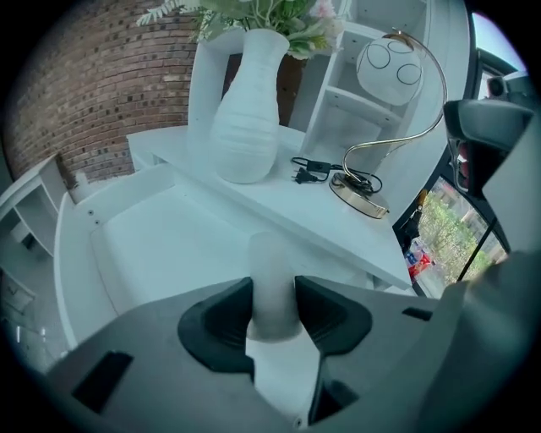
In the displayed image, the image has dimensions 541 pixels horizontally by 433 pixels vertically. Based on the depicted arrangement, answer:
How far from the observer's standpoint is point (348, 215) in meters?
0.198

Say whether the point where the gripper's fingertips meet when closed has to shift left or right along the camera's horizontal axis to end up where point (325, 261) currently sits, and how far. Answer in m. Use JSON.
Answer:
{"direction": "right", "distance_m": 0.072}

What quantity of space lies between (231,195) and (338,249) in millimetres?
160

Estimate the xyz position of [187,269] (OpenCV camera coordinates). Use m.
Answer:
(-0.148, 0.093, 0.189)

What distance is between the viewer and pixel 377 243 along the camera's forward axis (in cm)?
16.1

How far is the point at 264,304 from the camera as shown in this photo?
82 mm

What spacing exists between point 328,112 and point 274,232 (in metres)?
0.662

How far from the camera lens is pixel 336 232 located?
0.154 m

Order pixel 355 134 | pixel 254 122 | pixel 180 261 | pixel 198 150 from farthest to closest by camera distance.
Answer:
pixel 355 134, pixel 198 150, pixel 180 261, pixel 254 122

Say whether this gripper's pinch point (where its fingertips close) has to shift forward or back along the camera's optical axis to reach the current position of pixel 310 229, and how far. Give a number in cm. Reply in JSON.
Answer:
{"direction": "forward", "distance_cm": 3.7}

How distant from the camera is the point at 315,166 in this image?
0.997 feet

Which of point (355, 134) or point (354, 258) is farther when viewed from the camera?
point (355, 134)

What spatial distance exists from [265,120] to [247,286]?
0.174 m

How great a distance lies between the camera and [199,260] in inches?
8.12

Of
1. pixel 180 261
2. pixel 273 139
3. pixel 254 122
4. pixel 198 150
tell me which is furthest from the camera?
pixel 198 150

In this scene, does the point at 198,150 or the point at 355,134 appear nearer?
the point at 198,150

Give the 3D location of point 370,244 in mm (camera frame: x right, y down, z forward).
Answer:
(139, 41, 153)

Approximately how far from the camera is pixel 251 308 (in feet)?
0.277

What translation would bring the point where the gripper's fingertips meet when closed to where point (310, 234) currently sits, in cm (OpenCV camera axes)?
(3.8, -3.1, 3.8)

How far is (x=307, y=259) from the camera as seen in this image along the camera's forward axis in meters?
0.196

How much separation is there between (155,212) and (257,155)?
29.5cm

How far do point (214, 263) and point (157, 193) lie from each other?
291 millimetres

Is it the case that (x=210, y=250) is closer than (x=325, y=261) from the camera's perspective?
No

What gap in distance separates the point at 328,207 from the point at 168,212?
35.1 cm

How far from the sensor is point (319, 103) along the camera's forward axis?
31.9 cm

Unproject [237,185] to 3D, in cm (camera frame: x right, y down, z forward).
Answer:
(-5.1, -4.4, 17.9)

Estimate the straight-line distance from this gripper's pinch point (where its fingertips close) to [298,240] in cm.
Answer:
8.8
